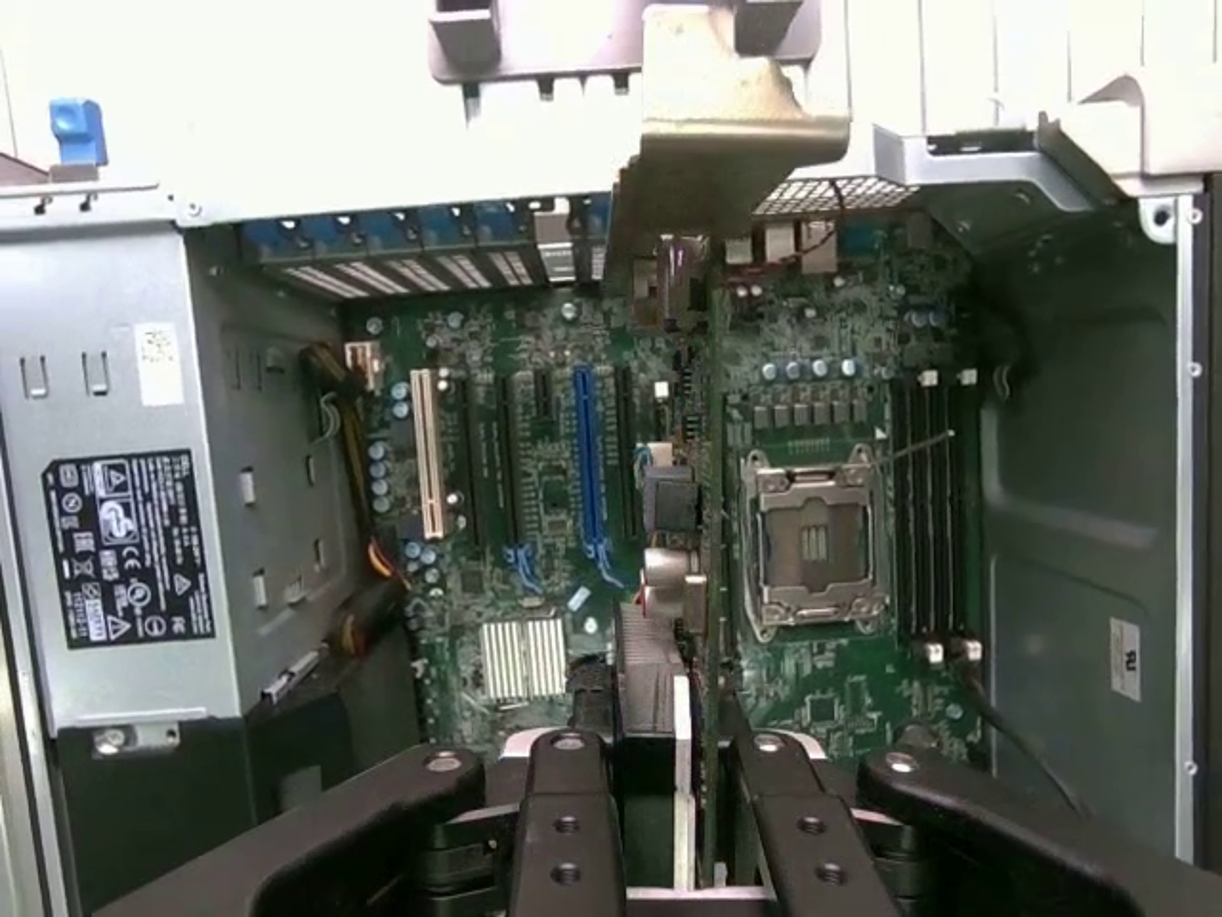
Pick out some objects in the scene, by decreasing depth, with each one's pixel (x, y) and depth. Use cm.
1. black RAM module: [905, 598]; 40.0 cm
2. black RAM module: [919, 457]; 39.4 cm
3. black RAM module: [940, 447]; 39.3 cm
4. green motherboard: [812, 438]; 39.3 cm

